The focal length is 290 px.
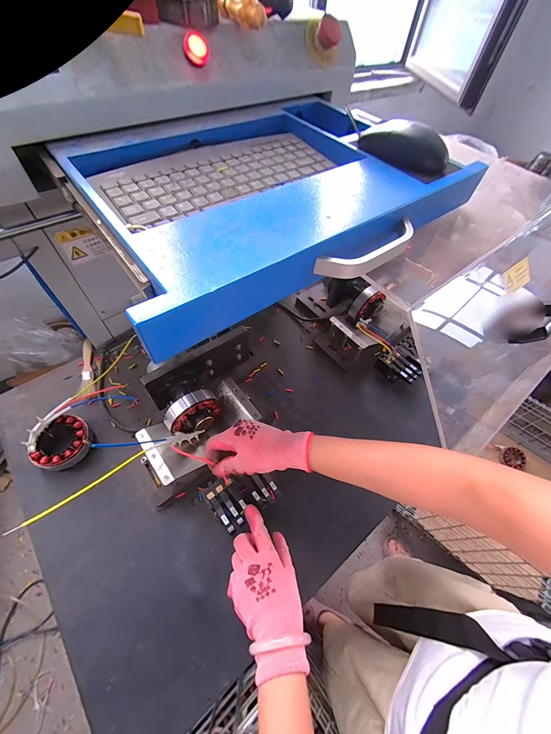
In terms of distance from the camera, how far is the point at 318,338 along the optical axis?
2.137 feet

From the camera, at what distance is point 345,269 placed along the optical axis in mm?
276

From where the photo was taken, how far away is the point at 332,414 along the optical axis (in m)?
0.56

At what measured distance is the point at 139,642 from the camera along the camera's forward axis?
1.220 ft

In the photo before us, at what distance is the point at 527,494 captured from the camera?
0.25 m

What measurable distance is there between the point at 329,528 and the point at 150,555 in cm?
27.3

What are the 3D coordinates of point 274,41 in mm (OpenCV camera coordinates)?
(-2, -465, 410)

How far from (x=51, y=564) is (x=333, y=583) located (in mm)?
974

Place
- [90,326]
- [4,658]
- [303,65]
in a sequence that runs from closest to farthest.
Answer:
1. [303,65]
2. [90,326]
3. [4,658]

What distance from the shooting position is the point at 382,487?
0.33 meters

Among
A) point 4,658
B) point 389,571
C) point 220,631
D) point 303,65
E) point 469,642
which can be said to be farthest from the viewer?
point 4,658

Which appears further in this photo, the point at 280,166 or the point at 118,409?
the point at 118,409

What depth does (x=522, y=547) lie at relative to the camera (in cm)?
25.2

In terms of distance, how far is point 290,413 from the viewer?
56.2 centimetres

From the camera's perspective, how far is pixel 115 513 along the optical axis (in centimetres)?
44.7

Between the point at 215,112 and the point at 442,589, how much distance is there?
839 millimetres

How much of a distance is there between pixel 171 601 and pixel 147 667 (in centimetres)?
6.5

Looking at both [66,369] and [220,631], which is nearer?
[220,631]

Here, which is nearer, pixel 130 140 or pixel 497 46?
pixel 130 140

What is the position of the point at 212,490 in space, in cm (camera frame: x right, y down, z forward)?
(-9.8, 19.1, 44.4)

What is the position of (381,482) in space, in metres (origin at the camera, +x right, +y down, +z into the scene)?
(0.122, 0.132, 0.329)

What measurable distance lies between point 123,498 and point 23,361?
953mm

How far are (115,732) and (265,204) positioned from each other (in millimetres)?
598
